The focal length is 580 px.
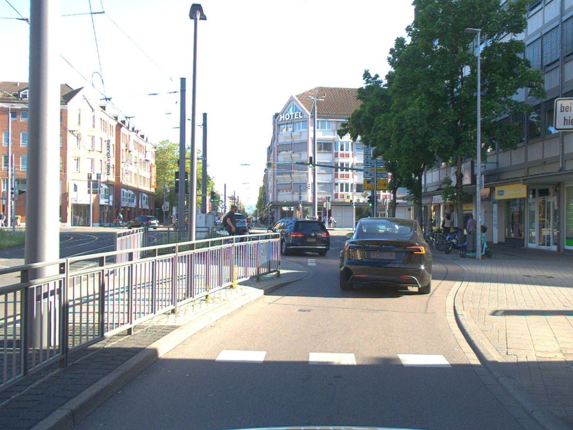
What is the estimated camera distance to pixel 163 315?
7.85 m

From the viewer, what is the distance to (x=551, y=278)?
14709mm

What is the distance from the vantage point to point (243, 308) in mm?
9440

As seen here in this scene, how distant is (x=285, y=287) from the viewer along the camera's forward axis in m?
11.9

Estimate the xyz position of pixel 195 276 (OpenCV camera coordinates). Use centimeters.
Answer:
(-139, 90, 885)

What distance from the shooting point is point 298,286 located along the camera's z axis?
12.2 metres

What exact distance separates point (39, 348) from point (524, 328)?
6160 mm

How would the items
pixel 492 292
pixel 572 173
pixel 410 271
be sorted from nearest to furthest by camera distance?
1. pixel 410 271
2. pixel 492 292
3. pixel 572 173

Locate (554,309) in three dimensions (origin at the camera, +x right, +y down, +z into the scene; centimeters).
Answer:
(458, 154, 979)

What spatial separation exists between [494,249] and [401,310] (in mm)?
20553

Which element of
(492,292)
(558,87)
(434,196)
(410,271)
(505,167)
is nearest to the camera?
(410,271)

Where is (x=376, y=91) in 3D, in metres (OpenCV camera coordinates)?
(5.18, -6.80, 33.21)

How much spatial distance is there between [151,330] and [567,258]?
19380 millimetres

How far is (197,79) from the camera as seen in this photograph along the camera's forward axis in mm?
9430

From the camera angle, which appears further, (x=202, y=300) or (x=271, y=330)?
(x=202, y=300)

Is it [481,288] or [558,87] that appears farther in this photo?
[558,87]

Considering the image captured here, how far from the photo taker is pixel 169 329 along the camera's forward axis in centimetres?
719

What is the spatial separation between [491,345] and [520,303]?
12.9 feet

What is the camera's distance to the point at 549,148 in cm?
2710

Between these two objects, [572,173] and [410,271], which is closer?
[410,271]

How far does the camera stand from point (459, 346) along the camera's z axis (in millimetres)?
7020

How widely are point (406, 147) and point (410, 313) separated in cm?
1666

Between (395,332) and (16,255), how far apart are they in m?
17.5
